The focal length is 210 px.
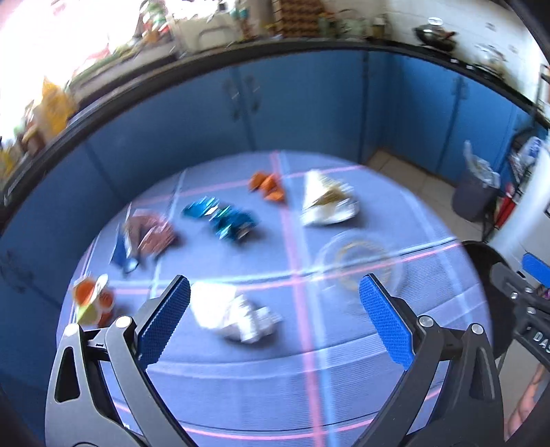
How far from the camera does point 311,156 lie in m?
0.324

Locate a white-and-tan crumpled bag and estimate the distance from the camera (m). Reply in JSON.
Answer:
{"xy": [327, 203], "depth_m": 0.229}

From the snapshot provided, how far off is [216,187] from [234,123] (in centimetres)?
27.5

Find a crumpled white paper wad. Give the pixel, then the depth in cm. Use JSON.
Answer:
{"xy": [237, 316], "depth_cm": 15.5}

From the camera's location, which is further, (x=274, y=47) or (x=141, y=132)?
(x=274, y=47)

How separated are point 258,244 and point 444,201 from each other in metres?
1.291

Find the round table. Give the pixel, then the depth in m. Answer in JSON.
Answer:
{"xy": [344, 378], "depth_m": 0.131}

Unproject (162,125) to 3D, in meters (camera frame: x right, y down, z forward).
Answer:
(-0.236, -0.203, 0.370)

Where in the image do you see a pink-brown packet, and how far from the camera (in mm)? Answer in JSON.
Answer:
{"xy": [148, 234], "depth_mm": 234}

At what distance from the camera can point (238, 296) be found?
0.559 feet

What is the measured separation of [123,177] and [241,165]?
26.9 centimetres

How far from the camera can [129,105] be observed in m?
0.296

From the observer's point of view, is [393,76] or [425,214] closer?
[425,214]

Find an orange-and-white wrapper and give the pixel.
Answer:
(91, 303)

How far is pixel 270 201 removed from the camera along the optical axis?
271 millimetres

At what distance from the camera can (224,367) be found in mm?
150

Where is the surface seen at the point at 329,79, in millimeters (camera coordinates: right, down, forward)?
(203, -523, 636)

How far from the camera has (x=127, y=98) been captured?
0.287 metres

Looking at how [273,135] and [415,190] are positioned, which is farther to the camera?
[415,190]

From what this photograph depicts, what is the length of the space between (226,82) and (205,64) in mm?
73

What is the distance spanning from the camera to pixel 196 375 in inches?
5.68

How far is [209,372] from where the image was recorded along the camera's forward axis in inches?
5.78

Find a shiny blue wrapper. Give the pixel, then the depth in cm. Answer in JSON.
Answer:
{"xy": [223, 218], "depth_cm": 23.0}
